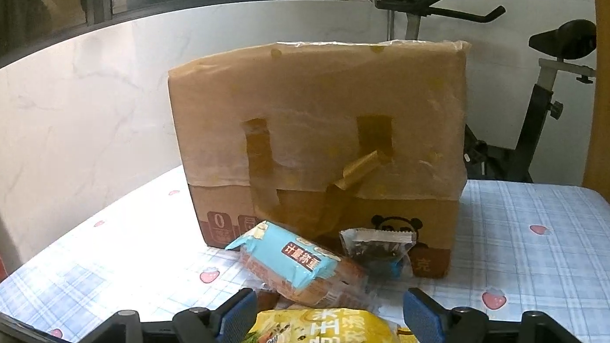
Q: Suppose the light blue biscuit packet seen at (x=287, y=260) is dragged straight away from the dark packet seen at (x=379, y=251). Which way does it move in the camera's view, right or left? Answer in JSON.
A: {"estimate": "left"}
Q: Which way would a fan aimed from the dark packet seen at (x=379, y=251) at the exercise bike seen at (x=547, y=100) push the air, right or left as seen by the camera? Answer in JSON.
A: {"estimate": "right"}
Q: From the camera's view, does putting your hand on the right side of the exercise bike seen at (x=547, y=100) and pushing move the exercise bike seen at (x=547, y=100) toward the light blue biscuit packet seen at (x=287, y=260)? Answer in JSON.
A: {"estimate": "yes"}
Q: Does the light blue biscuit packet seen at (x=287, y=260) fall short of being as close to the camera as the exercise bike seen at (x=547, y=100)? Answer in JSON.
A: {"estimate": "no"}
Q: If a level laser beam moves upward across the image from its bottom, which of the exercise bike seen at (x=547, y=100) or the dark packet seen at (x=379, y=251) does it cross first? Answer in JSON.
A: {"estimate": "the dark packet"}
